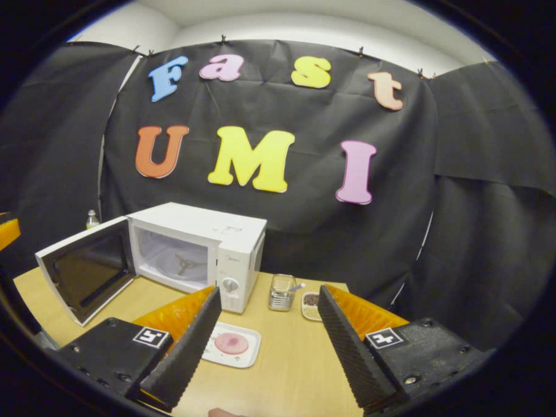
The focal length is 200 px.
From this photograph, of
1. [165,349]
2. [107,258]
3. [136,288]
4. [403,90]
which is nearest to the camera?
[165,349]

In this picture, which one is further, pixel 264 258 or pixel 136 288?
pixel 264 258

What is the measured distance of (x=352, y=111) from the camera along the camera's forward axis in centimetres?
79.4

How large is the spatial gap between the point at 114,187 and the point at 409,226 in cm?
164.8

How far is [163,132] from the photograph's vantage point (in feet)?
2.704

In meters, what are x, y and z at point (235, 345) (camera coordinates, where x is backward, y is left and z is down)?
(-0.343, 0.090, 0.356)

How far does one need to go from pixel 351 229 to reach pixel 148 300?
87.8 centimetres

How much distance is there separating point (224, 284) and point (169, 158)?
75.7 centimetres

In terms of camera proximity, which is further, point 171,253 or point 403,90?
point 403,90

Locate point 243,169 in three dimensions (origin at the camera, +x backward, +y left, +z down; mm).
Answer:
(-875, 156, -202)

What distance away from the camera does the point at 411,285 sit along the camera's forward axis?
2.660 feet

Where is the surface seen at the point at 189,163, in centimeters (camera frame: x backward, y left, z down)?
(-86.4, 42.3, -25.0)

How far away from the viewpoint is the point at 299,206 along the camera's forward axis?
888 mm

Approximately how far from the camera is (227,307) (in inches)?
18.84

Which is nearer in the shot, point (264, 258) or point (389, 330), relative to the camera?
point (389, 330)

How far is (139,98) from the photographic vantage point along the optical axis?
0.767 meters

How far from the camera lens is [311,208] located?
883mm

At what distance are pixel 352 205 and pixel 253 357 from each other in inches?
30.83

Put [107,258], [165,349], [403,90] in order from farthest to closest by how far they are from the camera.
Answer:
[403,90], [107,258], [165,349]

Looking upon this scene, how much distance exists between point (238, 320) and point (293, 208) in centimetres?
58.3

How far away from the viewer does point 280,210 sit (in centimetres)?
89.9

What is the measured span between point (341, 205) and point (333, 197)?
56mm

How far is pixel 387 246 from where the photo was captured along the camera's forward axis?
89.4cm
